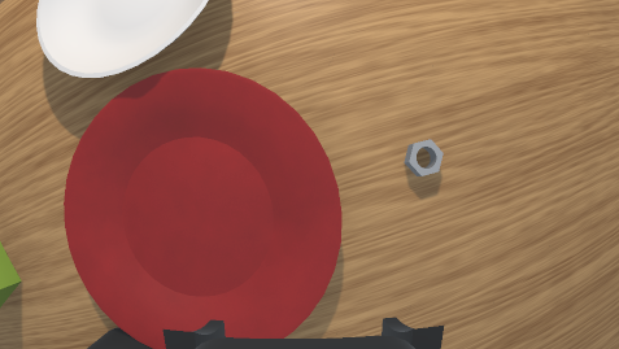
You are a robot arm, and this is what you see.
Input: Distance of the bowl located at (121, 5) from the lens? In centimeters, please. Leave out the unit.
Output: 18.9
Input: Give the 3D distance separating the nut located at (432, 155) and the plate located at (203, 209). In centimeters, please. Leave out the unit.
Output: 13.9
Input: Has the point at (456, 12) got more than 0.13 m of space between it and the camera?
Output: yes
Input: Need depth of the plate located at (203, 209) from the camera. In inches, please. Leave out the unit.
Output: 7.5
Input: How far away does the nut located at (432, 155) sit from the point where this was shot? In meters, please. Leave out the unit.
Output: 0.191
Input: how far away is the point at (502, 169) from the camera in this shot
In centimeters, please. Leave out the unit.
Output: 19.6
